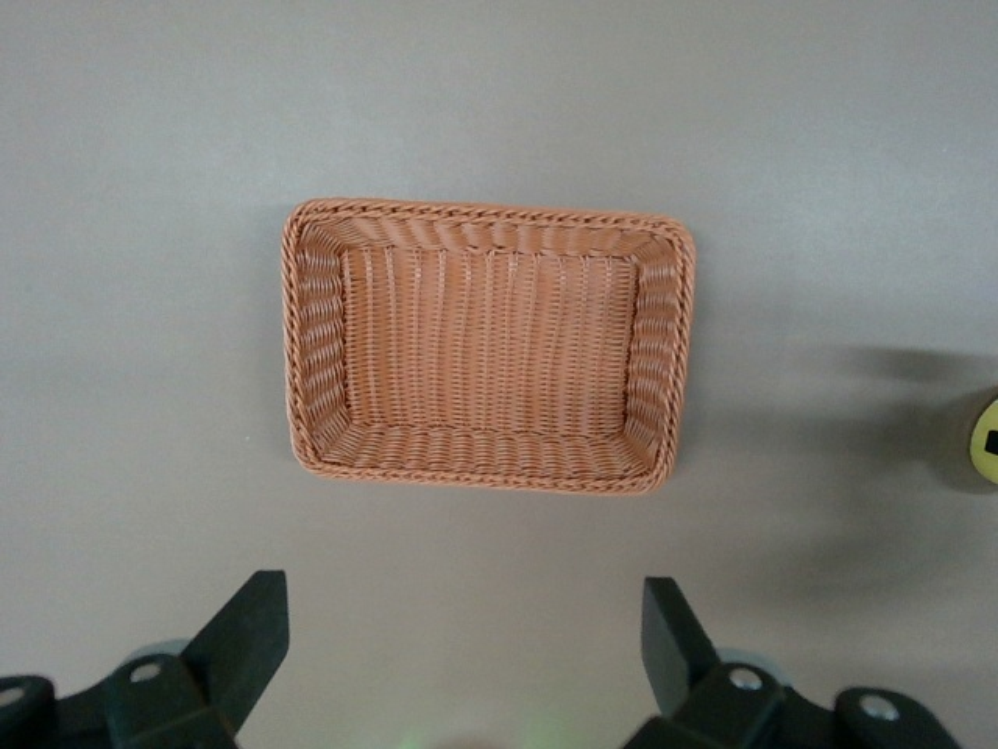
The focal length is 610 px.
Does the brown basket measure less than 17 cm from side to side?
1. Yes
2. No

2

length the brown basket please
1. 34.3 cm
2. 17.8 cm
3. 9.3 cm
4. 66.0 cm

1

